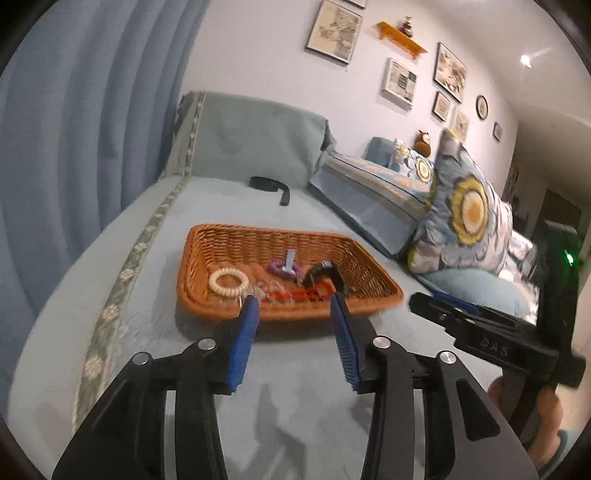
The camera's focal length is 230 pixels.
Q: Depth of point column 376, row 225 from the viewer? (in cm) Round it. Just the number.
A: 70
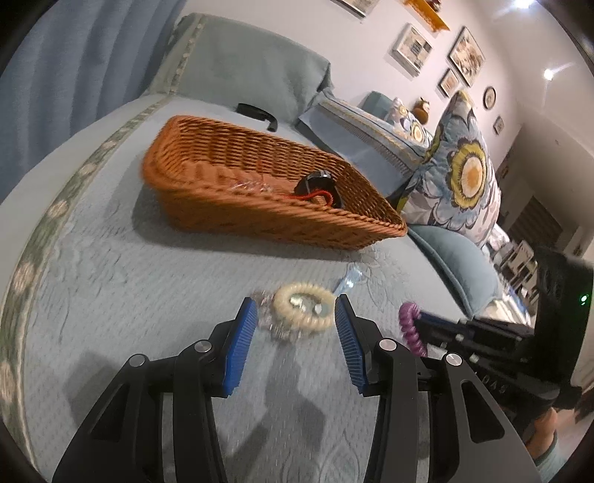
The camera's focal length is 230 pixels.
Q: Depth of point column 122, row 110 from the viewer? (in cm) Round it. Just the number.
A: 40
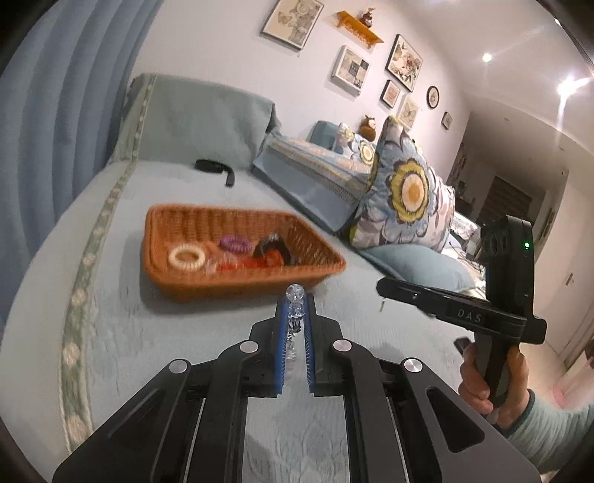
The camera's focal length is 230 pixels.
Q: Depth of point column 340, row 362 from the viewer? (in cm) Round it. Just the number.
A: 8
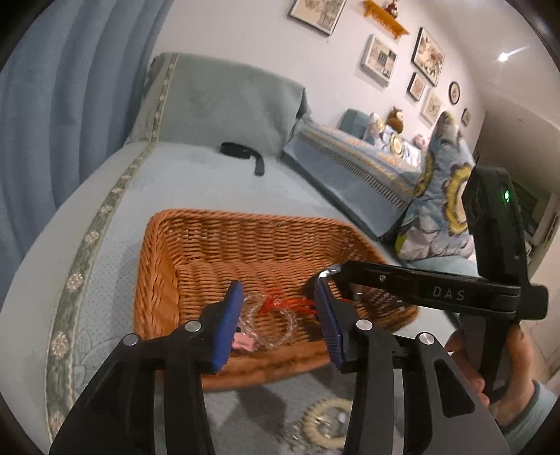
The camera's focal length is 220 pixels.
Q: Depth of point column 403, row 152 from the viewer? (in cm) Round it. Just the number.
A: 123
